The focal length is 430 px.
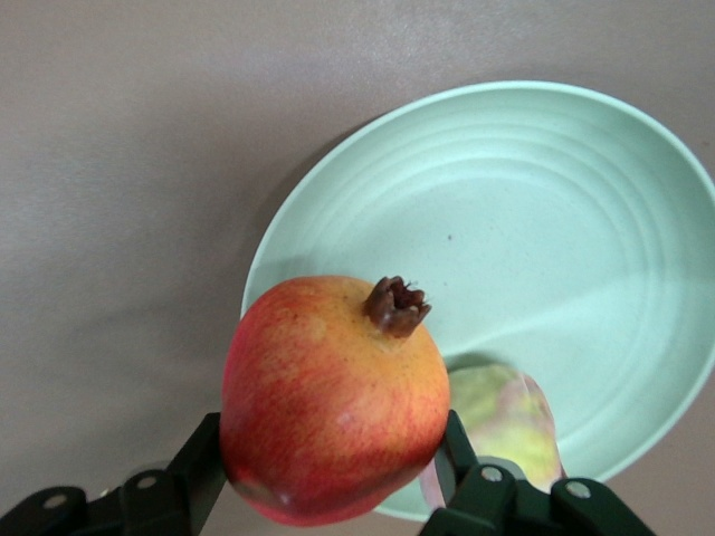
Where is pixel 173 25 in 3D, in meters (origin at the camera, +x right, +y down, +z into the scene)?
(-0.074, -0.097, 0.169)

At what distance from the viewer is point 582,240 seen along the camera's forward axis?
209mm

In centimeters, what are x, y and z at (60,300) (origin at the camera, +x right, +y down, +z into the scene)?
(-14.6, 1.5, 20.8)

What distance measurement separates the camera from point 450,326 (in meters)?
0.222

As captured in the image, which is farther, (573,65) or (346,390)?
(573,65)

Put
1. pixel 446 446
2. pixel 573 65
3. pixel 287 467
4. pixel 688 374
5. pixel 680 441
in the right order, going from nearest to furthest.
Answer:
pixel 287 467, pixel 446 446, pixel 573 65, pixel 688 374, pixel 680 441

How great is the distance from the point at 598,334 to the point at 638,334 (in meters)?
0.019

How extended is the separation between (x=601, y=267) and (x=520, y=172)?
0.218 ft

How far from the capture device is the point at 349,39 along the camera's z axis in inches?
6.88

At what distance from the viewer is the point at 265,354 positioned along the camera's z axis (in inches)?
4.64

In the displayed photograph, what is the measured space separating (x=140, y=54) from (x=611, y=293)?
0.794ft

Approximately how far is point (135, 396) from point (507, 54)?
24.7cm

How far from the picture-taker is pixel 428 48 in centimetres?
17.8

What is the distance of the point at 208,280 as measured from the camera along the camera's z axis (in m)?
0.209

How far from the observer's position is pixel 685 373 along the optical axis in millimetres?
215

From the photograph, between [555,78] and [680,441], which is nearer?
[555,78]

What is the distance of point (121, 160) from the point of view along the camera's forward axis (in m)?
0.186

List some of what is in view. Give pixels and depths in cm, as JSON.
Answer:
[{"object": "round red pomegranate", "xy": [332, 396], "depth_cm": 10.9}]
